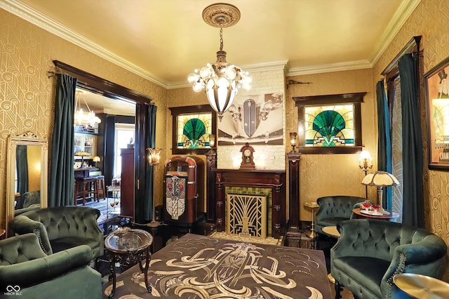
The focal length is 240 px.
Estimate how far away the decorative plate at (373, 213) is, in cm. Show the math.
Opposite edges: (360, 212), (382, 213)
Physical size ~ 30.0 cm
Size in pixels = sqrt((382 - 360)**2 + (213 - 212)**2) = 22 px
Depth = focal length * physical size / size in pixels = 240 * 30.0 / 22 = 327.3 cm
